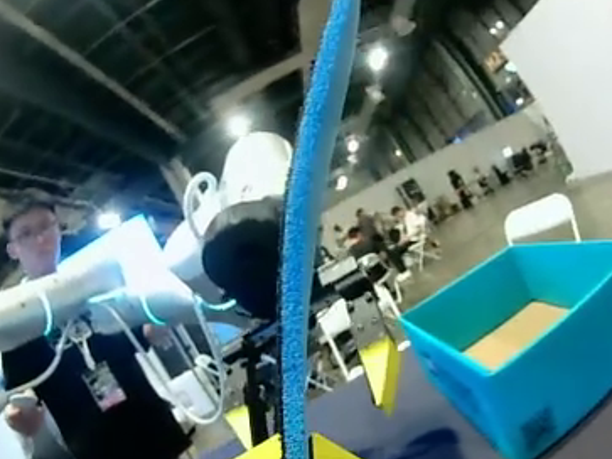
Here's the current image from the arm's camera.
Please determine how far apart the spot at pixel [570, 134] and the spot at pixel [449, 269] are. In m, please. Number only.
3.19
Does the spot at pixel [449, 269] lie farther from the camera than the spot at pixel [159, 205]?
Nope.
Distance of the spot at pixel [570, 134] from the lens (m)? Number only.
4.40
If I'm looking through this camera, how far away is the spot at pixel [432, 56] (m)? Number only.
6.97
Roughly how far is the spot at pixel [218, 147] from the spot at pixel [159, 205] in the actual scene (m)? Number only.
1.72
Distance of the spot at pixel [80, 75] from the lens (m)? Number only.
4.19
